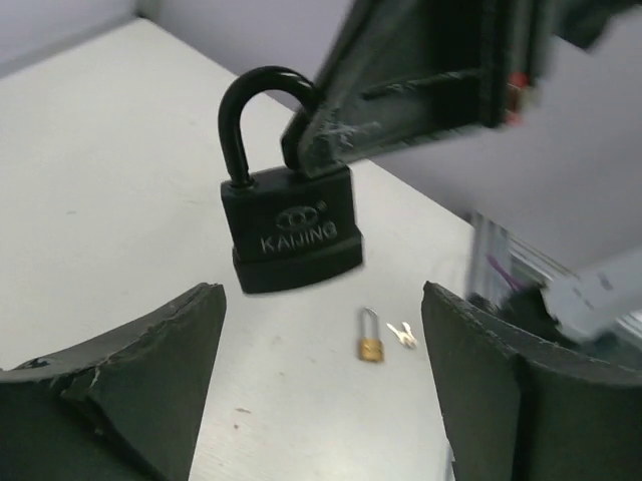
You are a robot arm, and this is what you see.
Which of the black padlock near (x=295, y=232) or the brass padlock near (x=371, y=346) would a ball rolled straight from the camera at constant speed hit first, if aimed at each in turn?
the black padlock

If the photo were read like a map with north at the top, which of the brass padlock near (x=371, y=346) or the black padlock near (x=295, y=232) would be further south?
the brass padlock

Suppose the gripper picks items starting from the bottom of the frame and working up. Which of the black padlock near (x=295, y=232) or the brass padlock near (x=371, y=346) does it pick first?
the brass padlock

